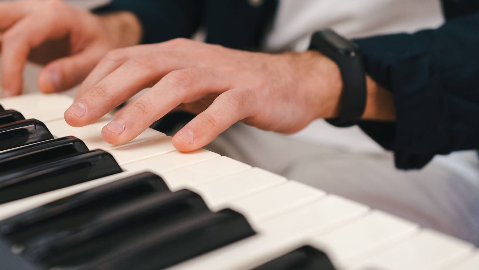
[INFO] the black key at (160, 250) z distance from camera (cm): 26.3
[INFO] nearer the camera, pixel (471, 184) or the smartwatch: smartwatch
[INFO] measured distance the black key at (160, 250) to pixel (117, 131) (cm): 9.5
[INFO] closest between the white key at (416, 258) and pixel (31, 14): white key at (416, 258)
